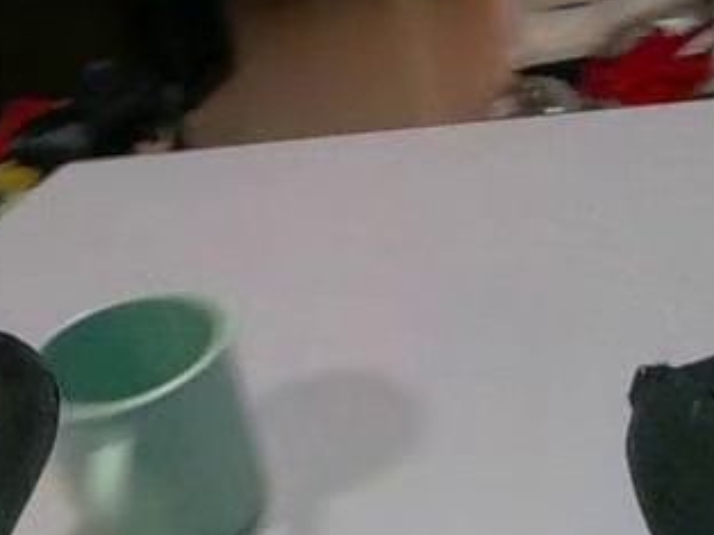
**Question:** Depth reading at the surface at (442,456)?
**Answer:** 347 mm

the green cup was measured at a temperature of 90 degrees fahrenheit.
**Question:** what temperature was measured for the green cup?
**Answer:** it was measured at 90 degrees fahrenheit.

**Question:** The surface at (696,449) nearer to the lens than the surface at (380,456)? (Y/N)
**Answer:** Y

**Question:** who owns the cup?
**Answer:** i can't tell who owns it from a photo.

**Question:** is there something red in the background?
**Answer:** yes, there's something red in the background.

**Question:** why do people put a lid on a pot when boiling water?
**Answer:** a lid traps heat, so the water boils faster.

**Question:** Of the two, the surface at (446,422) and the cup near (155,424), which one is farther back?
**Answer:** the surface at (446,422)

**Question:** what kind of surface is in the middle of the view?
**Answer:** it's a plain, pale flat surface that looks like a tabletop.

